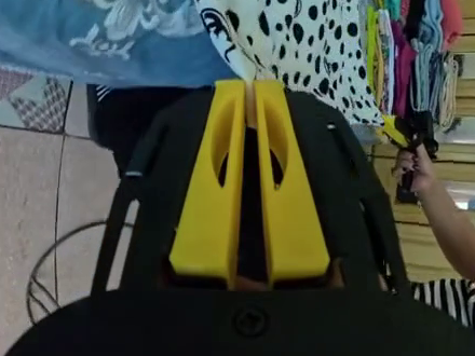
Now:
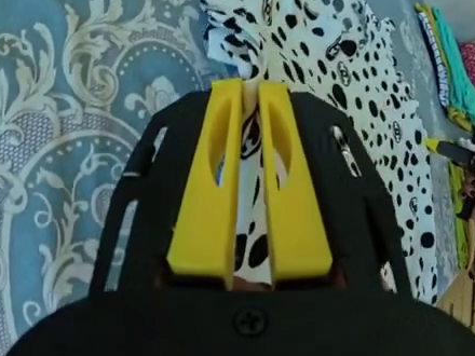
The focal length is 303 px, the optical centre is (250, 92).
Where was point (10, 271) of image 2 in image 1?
out of view
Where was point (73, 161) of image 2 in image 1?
out of view
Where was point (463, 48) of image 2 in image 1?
out of view
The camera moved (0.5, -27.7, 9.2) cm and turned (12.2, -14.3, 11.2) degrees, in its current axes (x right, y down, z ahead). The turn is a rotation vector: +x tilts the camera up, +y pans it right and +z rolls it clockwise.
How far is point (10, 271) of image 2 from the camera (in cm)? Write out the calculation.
Match in image 1: out of view, so can't triangulate
Estimated depth ~ 10.8 cm
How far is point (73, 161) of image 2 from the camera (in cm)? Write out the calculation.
Match in image 1: out of view, so can't triangulate
Estimated depth ~ 15.1 cm
